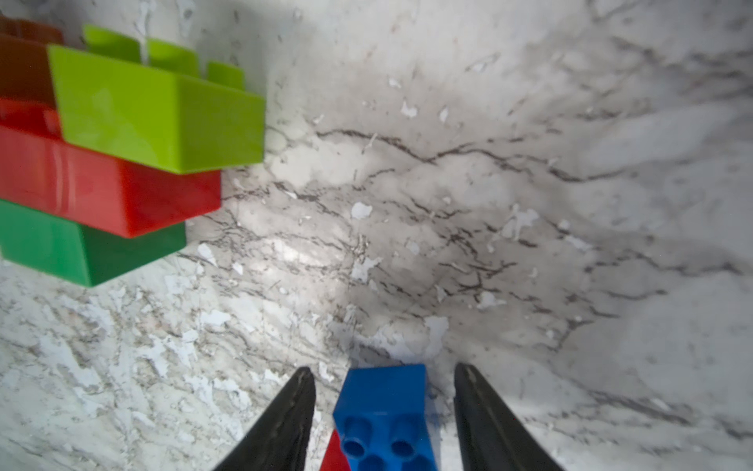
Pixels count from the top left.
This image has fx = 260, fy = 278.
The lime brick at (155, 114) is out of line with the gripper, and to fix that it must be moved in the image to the right.
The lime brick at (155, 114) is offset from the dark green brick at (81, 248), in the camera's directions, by 3.3 cm to the right, 2.7 cm up and 1.6 cm back.
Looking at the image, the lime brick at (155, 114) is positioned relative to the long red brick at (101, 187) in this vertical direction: up.
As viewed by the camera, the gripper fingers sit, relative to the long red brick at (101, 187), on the right.
